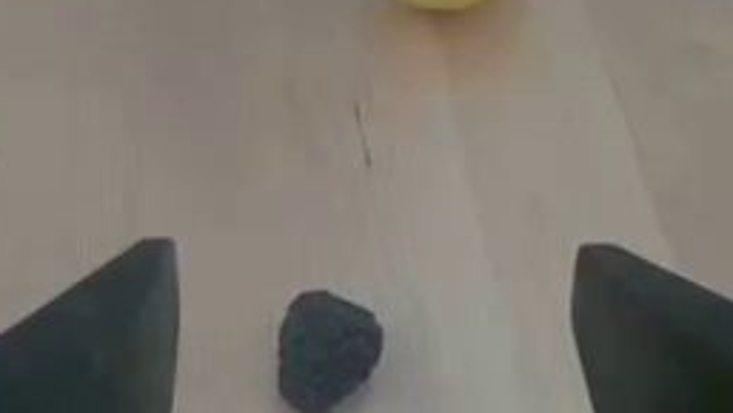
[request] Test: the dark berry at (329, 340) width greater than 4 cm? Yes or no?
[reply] no
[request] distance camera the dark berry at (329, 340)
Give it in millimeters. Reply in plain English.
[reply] Measured from the camera, the dark berry at (329, 340) is 209 mm away.
